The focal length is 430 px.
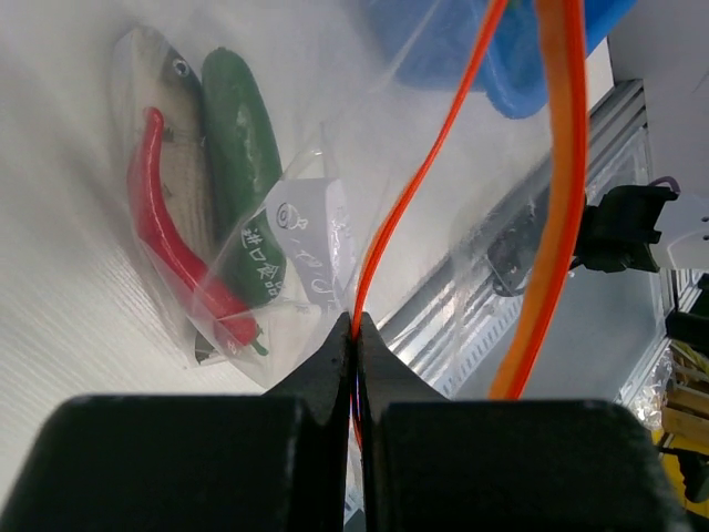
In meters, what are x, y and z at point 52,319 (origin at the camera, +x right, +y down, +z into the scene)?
(-0.190, 0.037, 0.271)

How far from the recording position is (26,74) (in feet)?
0.805

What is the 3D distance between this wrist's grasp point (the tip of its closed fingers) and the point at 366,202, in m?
0.257

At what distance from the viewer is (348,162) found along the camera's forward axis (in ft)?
1.239

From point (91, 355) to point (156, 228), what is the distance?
3.75 inches

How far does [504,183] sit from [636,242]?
0.151 meters

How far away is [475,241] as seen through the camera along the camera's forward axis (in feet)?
1.632

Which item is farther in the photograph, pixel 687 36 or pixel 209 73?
pixel 687 36

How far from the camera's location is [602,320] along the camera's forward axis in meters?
0.718

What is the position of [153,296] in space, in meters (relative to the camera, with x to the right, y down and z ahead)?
(-0.142, 0.025, 0.305)

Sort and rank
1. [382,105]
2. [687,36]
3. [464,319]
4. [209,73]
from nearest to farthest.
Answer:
[209,73], [382,105], [464,319], [687,36]

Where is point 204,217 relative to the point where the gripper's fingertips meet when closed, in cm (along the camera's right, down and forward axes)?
(-10.7, -4.9, 16.5)

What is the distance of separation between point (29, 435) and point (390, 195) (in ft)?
1.063

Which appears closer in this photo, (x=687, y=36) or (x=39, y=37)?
(x=39, y=37)

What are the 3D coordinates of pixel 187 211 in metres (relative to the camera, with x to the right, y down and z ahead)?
(-0.119, -0.035, 0.309)

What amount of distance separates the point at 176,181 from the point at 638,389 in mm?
959

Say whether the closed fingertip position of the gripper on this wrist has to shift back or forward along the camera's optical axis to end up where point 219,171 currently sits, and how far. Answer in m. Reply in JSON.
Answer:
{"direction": "forward", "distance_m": 0.151}

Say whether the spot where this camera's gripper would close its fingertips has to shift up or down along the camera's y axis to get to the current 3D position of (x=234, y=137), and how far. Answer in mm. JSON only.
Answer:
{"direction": "up", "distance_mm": 100}

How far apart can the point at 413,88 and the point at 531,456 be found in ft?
1.339

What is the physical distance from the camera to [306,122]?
34.7 centimetres

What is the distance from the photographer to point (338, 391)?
0.280 feet

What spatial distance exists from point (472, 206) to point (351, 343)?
395mm

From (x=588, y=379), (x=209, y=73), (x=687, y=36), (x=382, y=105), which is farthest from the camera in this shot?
(x=588, y=379)

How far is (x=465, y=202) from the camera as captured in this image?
0.476 meters

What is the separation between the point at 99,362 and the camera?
0.291m

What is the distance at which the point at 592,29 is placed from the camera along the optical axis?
0.352 metres

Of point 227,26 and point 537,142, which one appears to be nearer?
point 227,26
